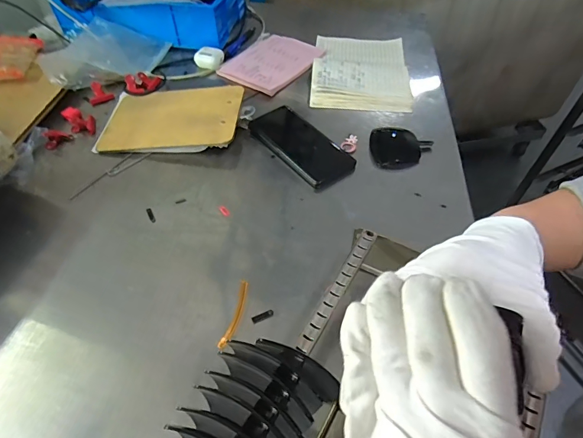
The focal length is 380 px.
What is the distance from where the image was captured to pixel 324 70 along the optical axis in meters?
0.677

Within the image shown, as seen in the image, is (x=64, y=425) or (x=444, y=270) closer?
(x=444, y=270)

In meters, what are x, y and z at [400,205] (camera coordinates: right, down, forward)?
(0.145, -0.018, 0.510)

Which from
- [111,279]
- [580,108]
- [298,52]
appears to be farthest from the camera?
[580,108]

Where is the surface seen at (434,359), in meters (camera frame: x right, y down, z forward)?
(0.062, 0.061, 0.166)

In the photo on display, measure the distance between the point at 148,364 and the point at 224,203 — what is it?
21.8 centimetres

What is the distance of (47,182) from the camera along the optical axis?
1.777 ft

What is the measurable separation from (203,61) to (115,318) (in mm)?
496

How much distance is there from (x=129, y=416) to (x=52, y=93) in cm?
53.9

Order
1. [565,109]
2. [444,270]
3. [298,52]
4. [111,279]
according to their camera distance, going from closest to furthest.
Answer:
[444,270] < [111,279] < [298,52] < [565,109]

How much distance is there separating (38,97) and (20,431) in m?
0.506

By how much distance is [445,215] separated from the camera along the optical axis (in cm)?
49.2

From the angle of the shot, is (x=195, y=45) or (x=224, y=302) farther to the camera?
(x=195, y=45)

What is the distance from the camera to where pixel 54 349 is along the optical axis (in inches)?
15.03

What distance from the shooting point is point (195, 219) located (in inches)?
19.31

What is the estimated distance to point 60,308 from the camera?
408 mm

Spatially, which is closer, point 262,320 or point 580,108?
point 262,320

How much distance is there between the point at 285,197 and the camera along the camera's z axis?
51.5 centimetres

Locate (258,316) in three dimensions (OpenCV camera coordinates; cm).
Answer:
(-3.5, 10.3, 40.4)

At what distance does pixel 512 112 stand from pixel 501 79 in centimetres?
20.2

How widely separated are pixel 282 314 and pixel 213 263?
0.105 metres

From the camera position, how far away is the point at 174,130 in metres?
0.577

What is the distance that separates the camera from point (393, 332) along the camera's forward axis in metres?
0.186
